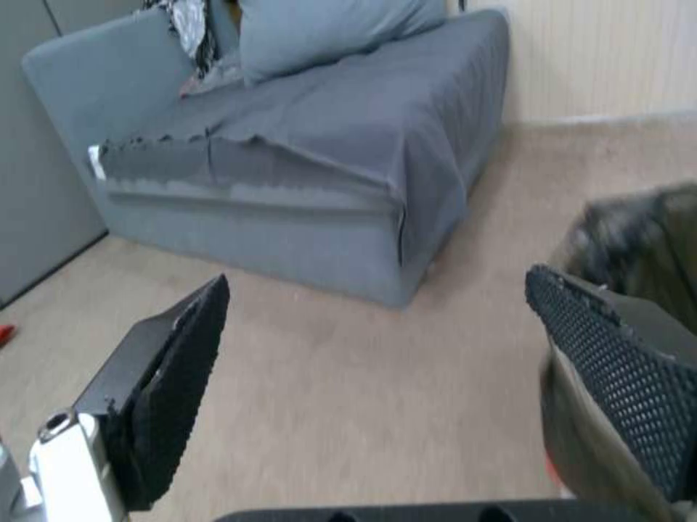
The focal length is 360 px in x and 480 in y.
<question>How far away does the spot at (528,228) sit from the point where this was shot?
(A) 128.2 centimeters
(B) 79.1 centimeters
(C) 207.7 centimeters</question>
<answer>(B) 79.1 centimeters</answer>
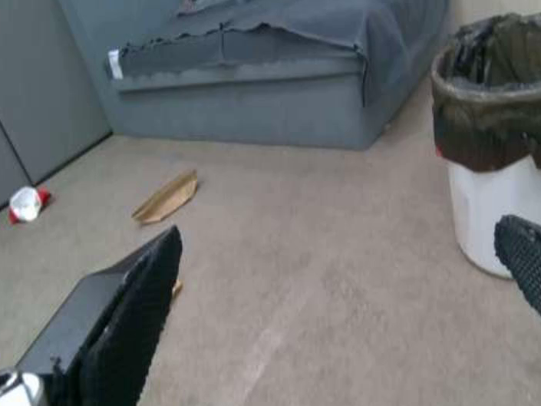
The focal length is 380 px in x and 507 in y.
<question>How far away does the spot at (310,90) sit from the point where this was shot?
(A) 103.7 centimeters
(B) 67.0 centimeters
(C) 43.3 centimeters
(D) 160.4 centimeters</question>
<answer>(A) 103.7 centimeters</answer>
